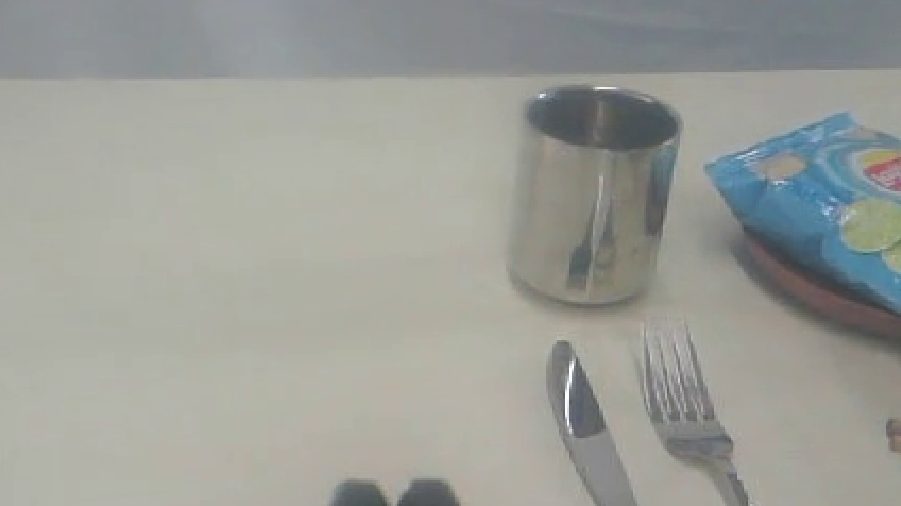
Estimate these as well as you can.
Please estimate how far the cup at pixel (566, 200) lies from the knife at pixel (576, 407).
Close to 86 mm.
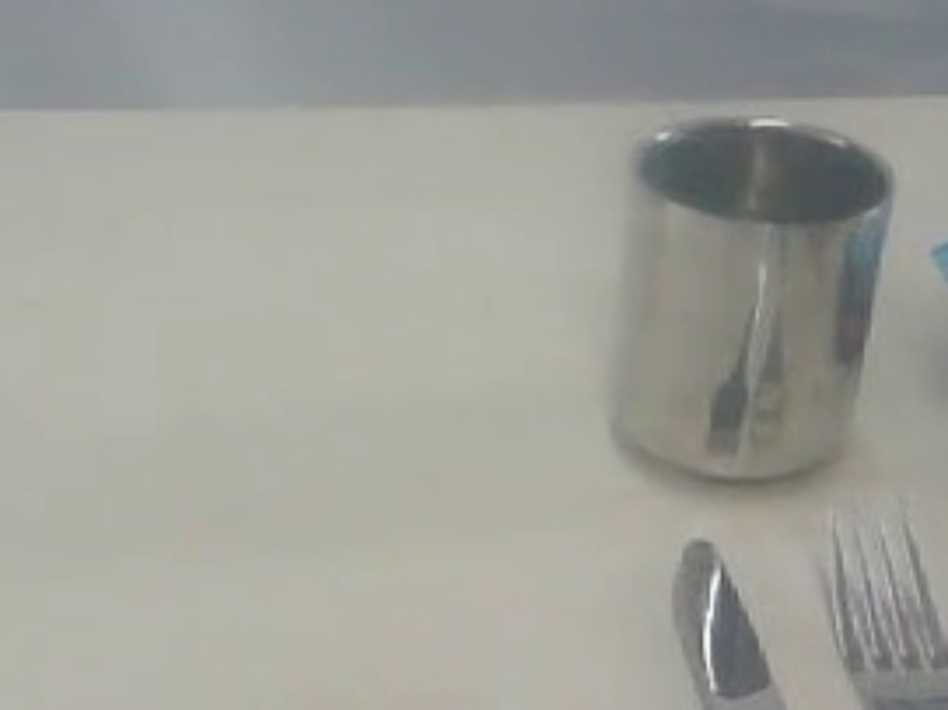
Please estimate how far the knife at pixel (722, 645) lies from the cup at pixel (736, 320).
Close to 82 mm.
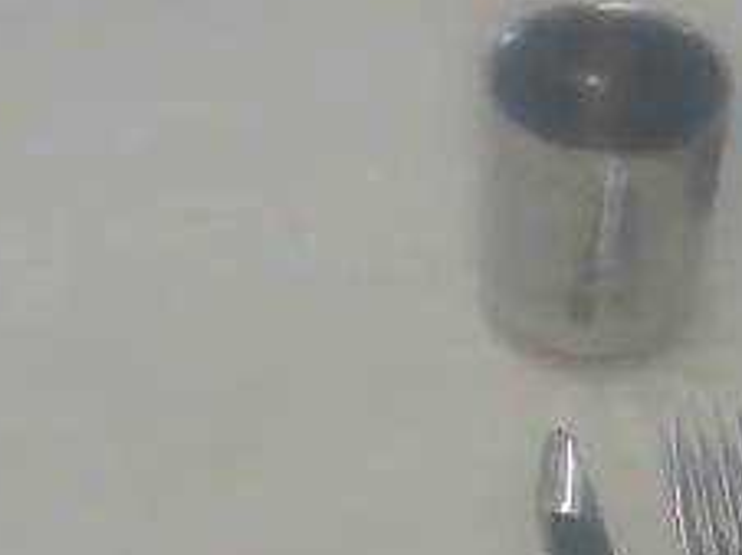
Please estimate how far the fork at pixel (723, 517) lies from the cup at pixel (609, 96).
Close to 123 mm.
